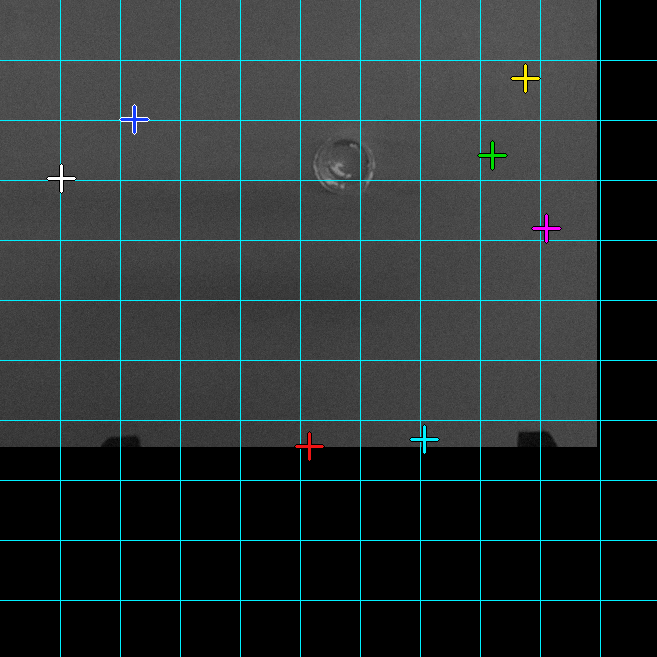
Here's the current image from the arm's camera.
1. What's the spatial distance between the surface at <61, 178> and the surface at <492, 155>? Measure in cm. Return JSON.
{"value_cm": 40.8}
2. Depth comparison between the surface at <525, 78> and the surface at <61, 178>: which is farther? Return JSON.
{"value": "surface at <61, 178>"}
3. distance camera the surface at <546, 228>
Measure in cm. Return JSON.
{"value_cm": 57.6}
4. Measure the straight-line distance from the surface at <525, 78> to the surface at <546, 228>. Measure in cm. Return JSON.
{"value_cm": 14.0}
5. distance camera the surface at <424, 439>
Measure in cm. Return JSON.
{"value_cm": 63.4}
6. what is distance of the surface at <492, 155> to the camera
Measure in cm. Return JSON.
{"value_cm": 57.1}
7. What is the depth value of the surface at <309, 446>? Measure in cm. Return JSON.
{"value_cm": 65.4}
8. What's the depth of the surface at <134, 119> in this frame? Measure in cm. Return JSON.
{"value_cm": 61.5}
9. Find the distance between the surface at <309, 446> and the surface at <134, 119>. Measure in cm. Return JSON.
{"value_cm": 36.4}
